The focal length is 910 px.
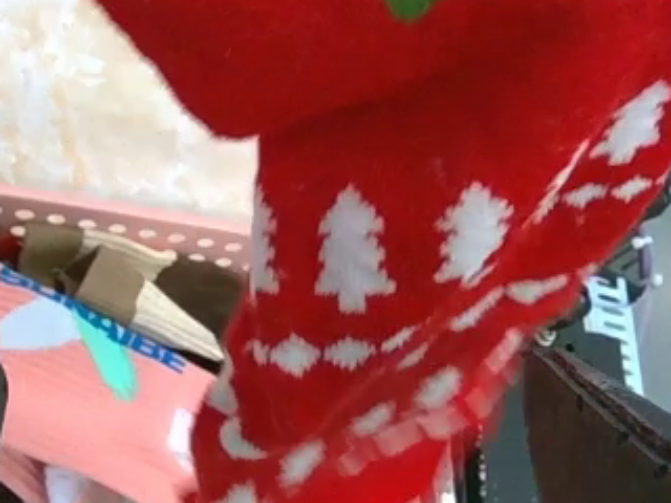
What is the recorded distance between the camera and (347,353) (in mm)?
113

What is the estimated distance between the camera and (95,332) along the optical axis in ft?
1.275

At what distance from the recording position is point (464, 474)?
542 mm

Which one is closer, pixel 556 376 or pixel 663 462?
pixel 663 462

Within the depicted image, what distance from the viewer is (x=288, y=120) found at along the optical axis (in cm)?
9.8

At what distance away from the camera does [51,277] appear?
0.431 metres

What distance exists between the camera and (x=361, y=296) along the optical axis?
10.6 cm

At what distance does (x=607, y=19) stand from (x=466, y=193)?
0.072 feet

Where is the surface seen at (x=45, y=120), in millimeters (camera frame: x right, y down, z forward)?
(-174, -78, 528)

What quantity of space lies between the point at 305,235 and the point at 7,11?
1.679 ft

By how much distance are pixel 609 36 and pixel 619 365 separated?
0.565 m

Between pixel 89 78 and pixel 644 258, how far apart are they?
0.411 m

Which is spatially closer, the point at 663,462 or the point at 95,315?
the point at 663,462

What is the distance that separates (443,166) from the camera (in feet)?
0.320

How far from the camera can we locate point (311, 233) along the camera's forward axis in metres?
0.104

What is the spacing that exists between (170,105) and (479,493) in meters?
0.303

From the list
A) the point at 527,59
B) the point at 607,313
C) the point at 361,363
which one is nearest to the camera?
the point at 527,59

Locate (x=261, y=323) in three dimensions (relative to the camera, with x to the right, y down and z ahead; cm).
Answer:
(-1.0, 0.9, 11.3)

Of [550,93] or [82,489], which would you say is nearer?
[550,93]

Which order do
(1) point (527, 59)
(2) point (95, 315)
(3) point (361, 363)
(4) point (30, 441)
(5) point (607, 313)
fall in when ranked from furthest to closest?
(5) point (607, 313)
(2) point (95, 315)
(4) point (30, 441)
(3) point (361, 363)
(1) point (527, 59)

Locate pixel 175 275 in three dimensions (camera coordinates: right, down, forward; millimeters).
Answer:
(-84, 13, 465)

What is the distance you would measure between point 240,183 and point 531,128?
47.8cm

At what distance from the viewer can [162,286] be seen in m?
0.470
